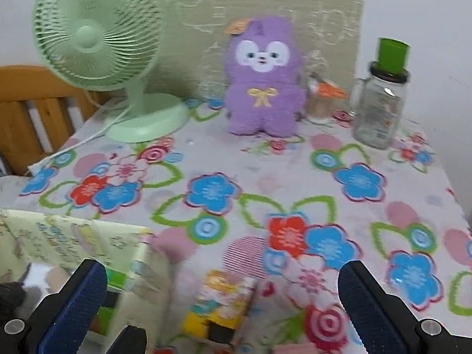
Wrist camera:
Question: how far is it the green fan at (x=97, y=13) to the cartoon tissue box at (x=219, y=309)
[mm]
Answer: roughly 400 mm

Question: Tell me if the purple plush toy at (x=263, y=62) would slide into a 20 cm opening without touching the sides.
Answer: yes

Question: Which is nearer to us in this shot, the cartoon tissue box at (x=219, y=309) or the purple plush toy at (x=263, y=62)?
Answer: the cartoon tissue box

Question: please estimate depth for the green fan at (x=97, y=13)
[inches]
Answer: roughly 13.7 in

